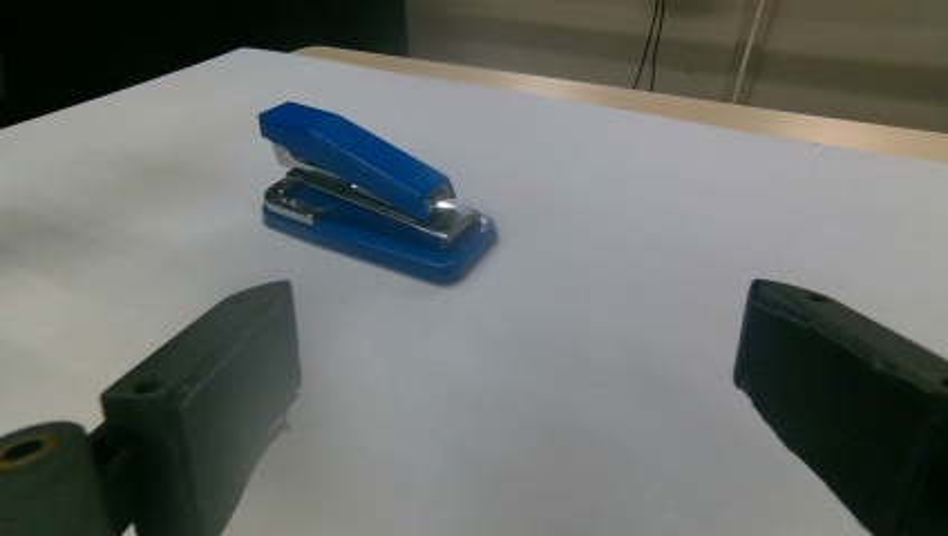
[INFO] width across the blue stapler at pixel (356, 199): 59 mm
